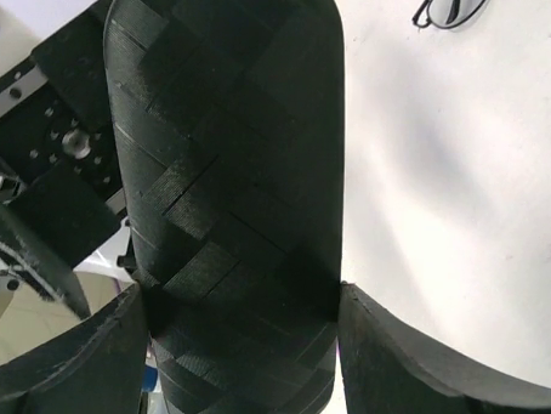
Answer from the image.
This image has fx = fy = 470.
**Question:** Of the point at <448, 79> and the point at <128, 351>, which one is farther from the camera? Tell me briefly.
**Answer:** The point at <448, 79>.

**Question:** Given the point at <141, 250> and the point at <166, 30>, return the one closer to the camera. Answer in a sentence.
**Answer:** It's the point at <166, 30>.

**Question:** What's the spatial distance between the point at <448, 79> and the point at <166, 30>? Answer in a sentence.
**Answer:** They're about 26.9 cm apart.

**Question:** Find the real distance, not the image one, between the point at <70, 134> and the point at <256, 213>. Tell me briefly.
**Answer:** Estimated: 18.8 cm.

**Question:** Has the point at <256, 213> got more than 20 cm of space between it and the camera? Answer yes or no.
**Answer:** no

